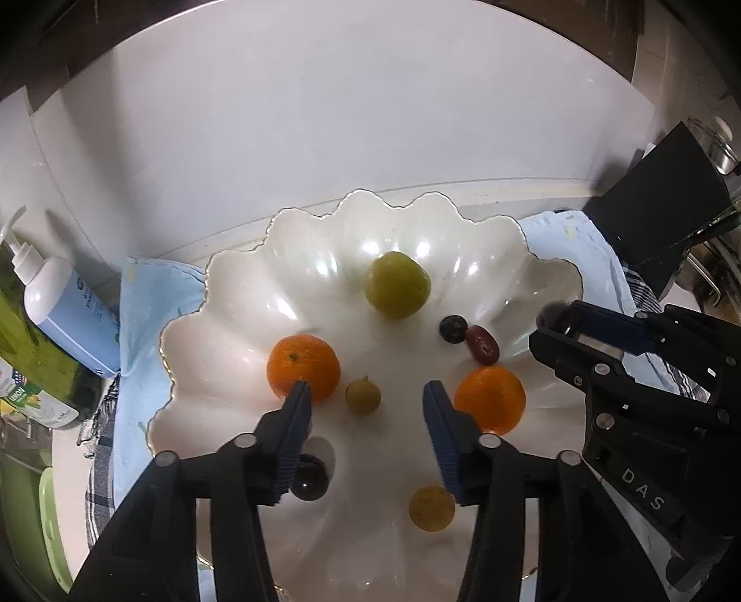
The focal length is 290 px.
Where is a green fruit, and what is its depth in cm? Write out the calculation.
Position in the image: (397, 287)
Edge pixels: (370, 265), (421, 306)
Size in the image = sqrt((421 - 370)^2 + (306 - 265)^2) = 65 px
Physical size ≈ 4.6 cm
Distance = focal length * physical size / size in the image = 290 * 4.6 / 65 = 20.5 cm
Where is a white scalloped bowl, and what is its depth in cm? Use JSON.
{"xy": [351, 544], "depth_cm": 11.8}
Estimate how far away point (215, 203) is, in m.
0.19
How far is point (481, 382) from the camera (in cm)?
15.3
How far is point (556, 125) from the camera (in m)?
0.21
